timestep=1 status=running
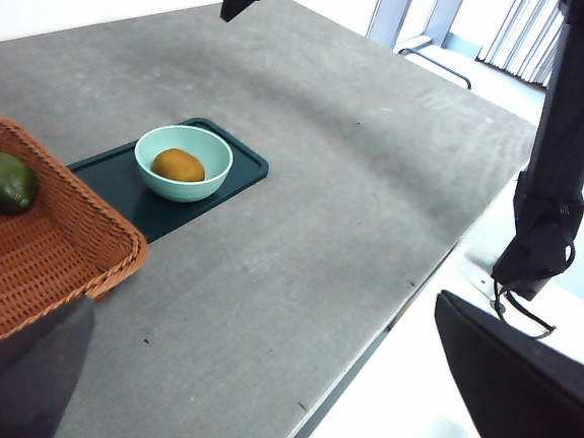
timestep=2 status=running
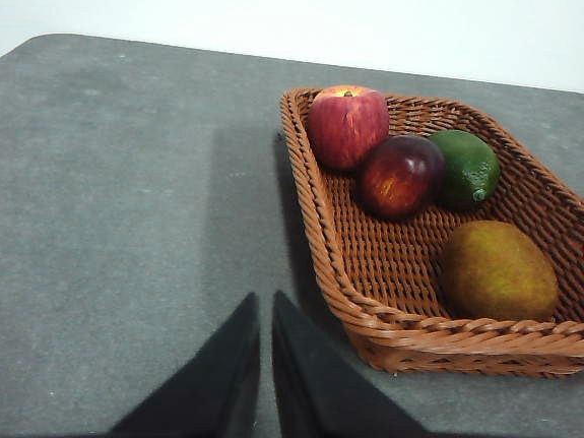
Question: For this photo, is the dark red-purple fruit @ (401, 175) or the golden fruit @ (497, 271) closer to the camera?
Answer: golden fruit

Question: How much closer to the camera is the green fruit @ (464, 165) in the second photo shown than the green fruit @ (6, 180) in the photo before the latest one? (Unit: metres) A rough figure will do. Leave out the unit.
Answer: 0.13

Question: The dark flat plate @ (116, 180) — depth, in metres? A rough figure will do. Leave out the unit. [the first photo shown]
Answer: 0.60

